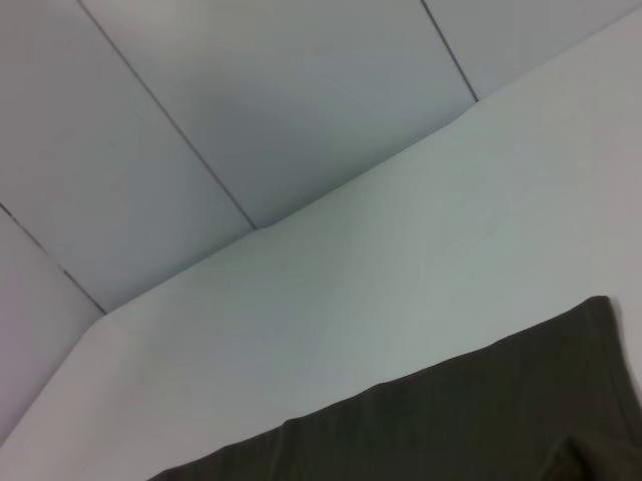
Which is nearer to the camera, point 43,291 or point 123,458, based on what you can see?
point 123,458

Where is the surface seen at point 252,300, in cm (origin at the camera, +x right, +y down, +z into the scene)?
(-9.3, 7.1, 75.5)

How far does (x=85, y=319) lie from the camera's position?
1.129 metres

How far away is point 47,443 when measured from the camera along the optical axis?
0.790 m

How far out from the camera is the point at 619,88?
611 mm

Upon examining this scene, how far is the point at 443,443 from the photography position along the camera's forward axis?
0.372 meters

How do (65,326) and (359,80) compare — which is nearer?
(359,80)

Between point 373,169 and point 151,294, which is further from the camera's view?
point 151,294

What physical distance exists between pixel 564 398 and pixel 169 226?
2.598ft

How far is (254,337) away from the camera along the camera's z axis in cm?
66.3

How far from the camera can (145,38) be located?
856 mm

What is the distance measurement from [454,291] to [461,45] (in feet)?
1.350

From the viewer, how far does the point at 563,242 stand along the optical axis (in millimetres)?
464

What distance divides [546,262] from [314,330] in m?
0.233

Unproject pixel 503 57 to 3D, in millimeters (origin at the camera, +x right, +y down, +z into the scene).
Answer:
(223, -236, 779)

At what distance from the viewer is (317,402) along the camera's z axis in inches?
19.29

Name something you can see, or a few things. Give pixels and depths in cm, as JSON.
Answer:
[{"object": "grey panelled wall", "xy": [252, 90], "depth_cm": 86.2}]

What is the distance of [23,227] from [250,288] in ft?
1.764
